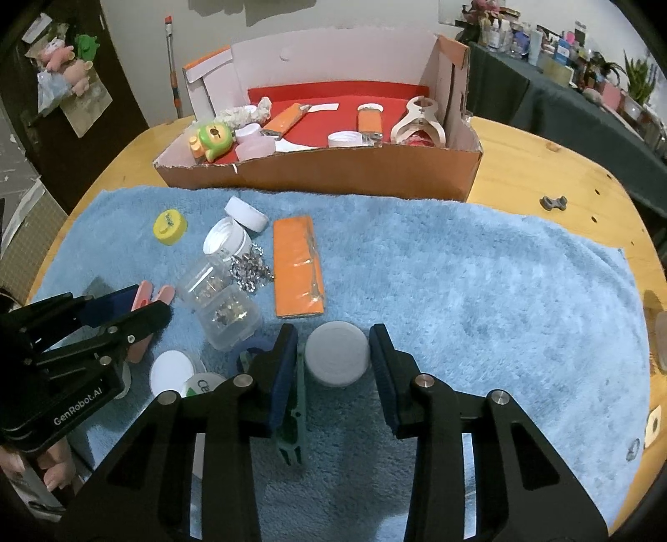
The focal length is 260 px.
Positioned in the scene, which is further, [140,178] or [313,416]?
[140,178]

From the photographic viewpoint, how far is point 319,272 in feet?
0.465

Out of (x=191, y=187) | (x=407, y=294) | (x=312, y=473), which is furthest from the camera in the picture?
(x=191, y=187)

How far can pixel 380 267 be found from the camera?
0.490ft

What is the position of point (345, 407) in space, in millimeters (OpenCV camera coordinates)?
(6, 70, 114)

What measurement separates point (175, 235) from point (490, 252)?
0.234 metres

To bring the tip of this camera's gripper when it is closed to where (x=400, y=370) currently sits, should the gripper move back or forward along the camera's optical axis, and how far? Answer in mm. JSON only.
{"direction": "back", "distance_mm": 46}

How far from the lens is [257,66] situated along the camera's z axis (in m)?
0.234

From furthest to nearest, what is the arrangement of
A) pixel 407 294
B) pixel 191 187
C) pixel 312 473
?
pixel 191 187
pixel 407 294
pixel 312 473

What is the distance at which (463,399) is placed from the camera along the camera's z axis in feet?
0.223

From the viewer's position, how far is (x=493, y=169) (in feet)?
0.689

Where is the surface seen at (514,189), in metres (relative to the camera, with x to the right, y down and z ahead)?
(0.177, -0.076, 0.195)

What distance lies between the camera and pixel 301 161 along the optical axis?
0.160 meters

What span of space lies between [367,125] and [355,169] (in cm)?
10.7

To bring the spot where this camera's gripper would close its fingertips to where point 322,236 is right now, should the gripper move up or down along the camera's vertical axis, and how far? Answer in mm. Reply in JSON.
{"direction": "up", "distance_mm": 55}

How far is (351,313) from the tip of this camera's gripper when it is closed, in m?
0.015

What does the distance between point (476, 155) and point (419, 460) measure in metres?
0.168

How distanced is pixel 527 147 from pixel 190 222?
15.51 inches

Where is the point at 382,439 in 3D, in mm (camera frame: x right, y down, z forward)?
(24, 85, 103)

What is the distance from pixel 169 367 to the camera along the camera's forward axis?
124mm

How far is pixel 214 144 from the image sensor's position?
21.7cm

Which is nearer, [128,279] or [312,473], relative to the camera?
[312,473]

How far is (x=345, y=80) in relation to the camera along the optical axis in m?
0.260

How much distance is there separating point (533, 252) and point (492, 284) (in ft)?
0.168

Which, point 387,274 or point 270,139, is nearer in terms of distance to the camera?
point 387,274

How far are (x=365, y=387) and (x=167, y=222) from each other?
0.189 metres

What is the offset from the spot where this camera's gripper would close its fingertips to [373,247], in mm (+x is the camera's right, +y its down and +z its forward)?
(24, -49, 26)
